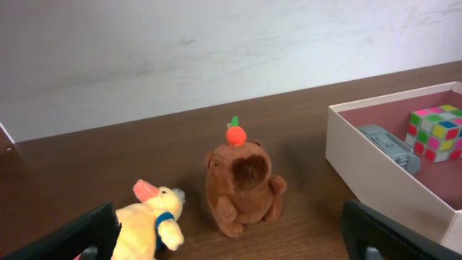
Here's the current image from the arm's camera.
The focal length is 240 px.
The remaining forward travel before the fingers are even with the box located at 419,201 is 7.8 cm.
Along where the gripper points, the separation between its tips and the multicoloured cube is 21.1 cm.
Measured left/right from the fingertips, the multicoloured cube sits 27.7 cm to the right.
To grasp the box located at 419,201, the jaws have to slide right.
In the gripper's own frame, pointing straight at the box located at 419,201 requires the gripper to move down.
